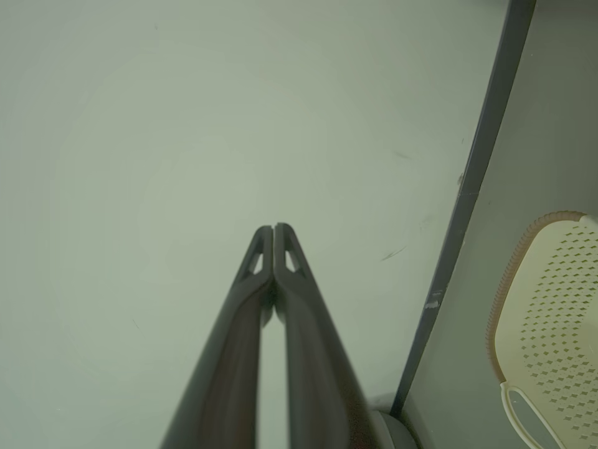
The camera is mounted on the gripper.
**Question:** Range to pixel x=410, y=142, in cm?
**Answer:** 59.1 cm

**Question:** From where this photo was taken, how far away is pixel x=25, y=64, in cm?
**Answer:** 36.9 cm

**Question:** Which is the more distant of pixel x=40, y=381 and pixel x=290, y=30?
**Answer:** pixel x=40, y=381

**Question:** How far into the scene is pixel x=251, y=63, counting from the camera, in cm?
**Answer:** 45.4 cm

